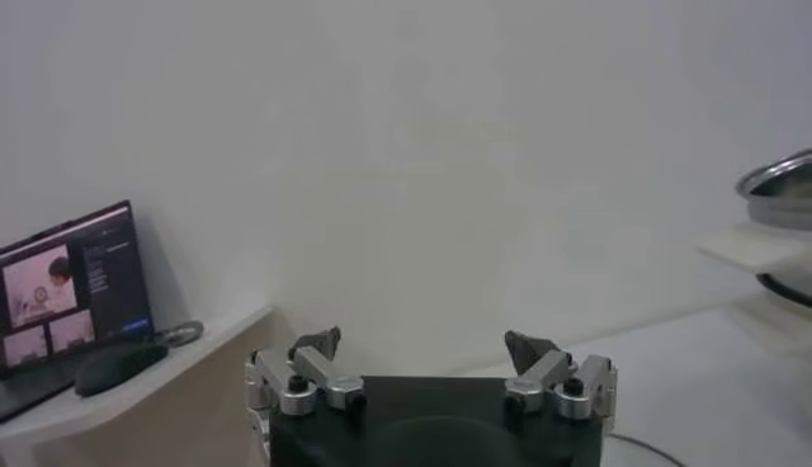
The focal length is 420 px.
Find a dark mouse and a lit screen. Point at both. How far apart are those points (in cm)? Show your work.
Dark mouse: pixel (112, 369), depth ≈ 48.0 cm
Lit screen: pixel (75, 286), depth ≈ 77.0 cm
Gap in the image plane ≈ 28.4 cm
Depth gap = 77.0 - 48.0 = 29.0 cm
Total distance = √(gap in the image plane² + depth gap²) = √(28.4² + 29.0²) = 40.6 cm
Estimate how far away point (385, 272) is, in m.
0.695
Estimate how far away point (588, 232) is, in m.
0.625
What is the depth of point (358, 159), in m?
0.672
